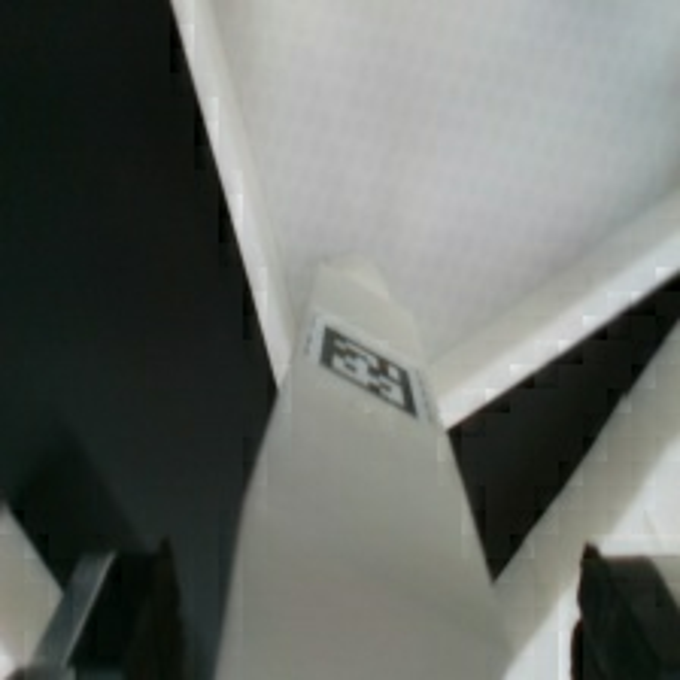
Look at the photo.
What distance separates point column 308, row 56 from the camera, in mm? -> 173 mm
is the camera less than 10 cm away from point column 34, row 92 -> Nope
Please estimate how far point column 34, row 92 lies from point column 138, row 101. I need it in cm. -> 3.8 cm
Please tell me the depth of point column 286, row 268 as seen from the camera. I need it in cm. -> 18.3 cm
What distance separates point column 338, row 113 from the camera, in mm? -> 176 mm
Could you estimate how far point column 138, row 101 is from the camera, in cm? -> 17.6 cm
